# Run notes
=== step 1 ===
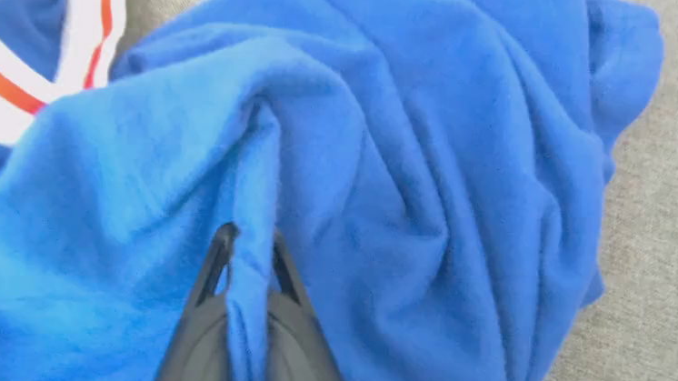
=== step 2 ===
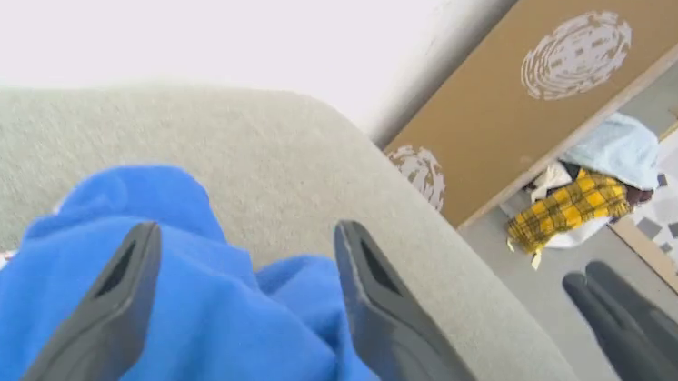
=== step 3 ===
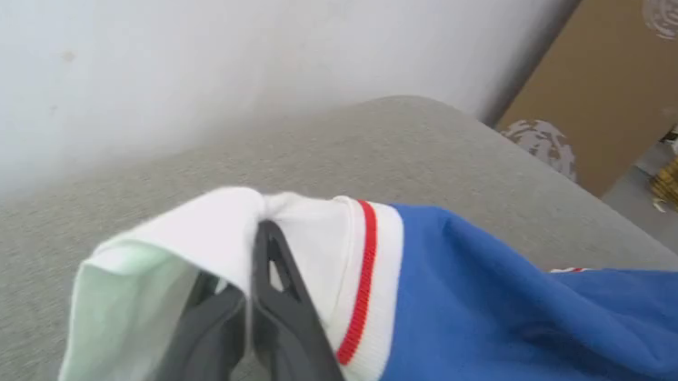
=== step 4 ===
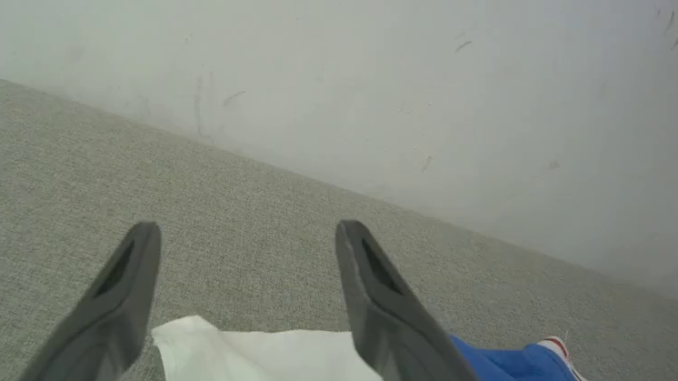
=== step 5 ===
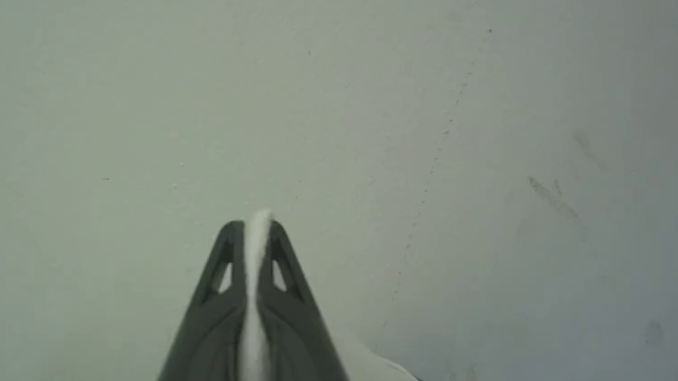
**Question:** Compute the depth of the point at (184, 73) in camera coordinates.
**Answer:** The camera's distance to the point at (184, 73) comes out to 158 millimetres.

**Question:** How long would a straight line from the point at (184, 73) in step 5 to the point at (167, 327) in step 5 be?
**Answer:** The distance of the point at (184, 73) in step 5 from the point at (167, 327) in step 5 is about 104 millimetres.

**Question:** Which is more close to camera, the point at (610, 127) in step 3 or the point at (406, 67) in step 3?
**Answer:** Between the point at (610, 127) in step 3 and the point at (406, 67) in step 3, the one closer to the camera is the point at (406, 67) in step 3.

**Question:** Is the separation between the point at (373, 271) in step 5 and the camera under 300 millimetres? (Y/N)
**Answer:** Y

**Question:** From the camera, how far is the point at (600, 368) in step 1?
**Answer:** The point at (600, 368) in step 1 appears at a camera distance of 162 millimetres.

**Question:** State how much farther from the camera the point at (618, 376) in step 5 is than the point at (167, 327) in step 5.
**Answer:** With the point at (167, 327) in step 5 set to zero depth, the point at (618, 376) in step 5 sits at 44 millimetres.

